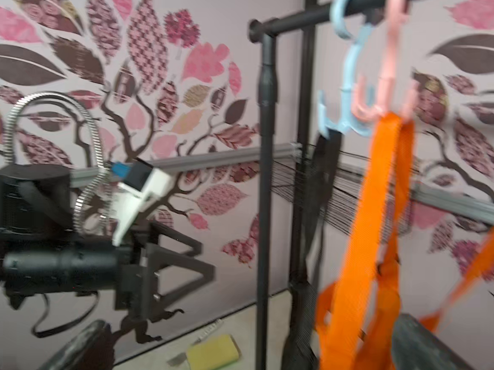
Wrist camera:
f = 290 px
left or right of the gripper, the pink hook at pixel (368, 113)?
Right
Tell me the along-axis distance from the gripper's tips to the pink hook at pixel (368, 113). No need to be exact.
19 cm
